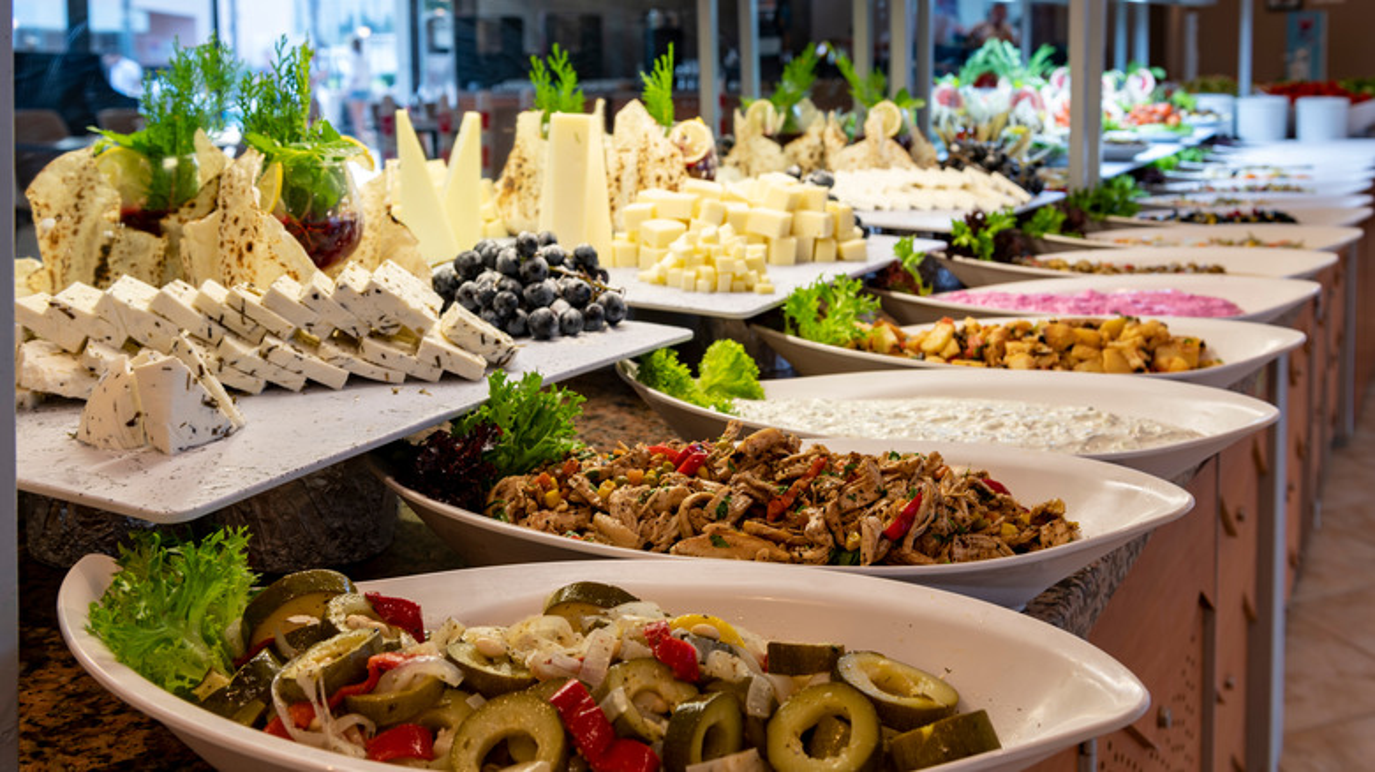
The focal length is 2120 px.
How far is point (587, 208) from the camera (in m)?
1.959
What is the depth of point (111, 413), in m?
1.227
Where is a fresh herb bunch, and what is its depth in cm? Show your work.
Pixel: (295, 134)
Opposite edges: (277, 41), (325, 215)
Size in pixels = sqrt((325 - 277)^2 + (215 - 41)^2) = 180 px
Actual size ≈ 12.9 cm
Depth = focal length * actual size / size in pixels = 2120 * 12.9 / 180 = 151.9 cm
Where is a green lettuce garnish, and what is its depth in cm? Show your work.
Pixel: (175, 607)
Opposite edges: (126, 663), (244, 529)
Size in pixels = sqrt((244 - 126)^2 + (663 - 529)^2) = 179 px
Actual size ≈ 8.8 cm
Depth = focal length * actual size / size in pixels = 2120 * 8.8 / 179 = 104.2 cm
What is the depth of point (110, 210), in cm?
150.3
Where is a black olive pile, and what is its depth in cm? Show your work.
Pixel: (533, 288)
Opposite edges: (434, 272), (624, 302)
Size in pixels = sqrt((624 - 434)^2 + (302 - 272)^2) = 192 px
Actual size ≈ 14.5 cm
Depth = focal length * actual size / size in pixels = 2120 * 14.5 / 192 = 160.1 cm
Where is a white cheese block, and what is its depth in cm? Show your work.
Pixel: (422, 198)
Opposite edges: (397, 111), (439, 261)
Size in pixels = sqrt((439 - 397)^2 + (261 - 111)^2) = 156 px
Actual size ≈ 13.4 cm
Depth = focal length * actual size / size in pixels = 2120 * 13.4 / 156 = 182.1 cm
